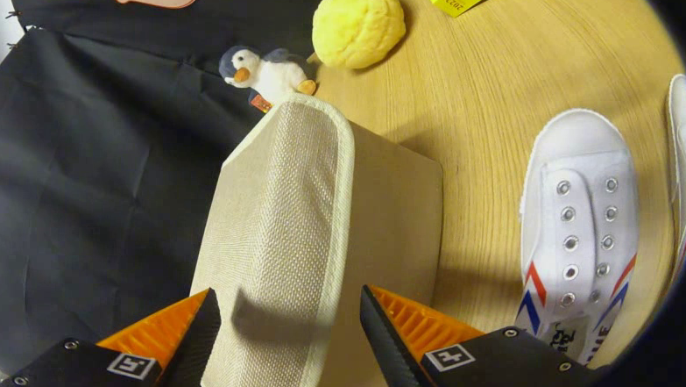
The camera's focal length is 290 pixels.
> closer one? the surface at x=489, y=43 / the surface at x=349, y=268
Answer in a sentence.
Pretty sure it's the surface at x=349, y=268.
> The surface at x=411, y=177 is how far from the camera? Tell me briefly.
Looks like 23.1 centimetres.
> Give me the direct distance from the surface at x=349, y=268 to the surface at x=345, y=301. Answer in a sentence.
I'd say 2.3 centimetres.
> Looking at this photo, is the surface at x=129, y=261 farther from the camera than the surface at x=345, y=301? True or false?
True.
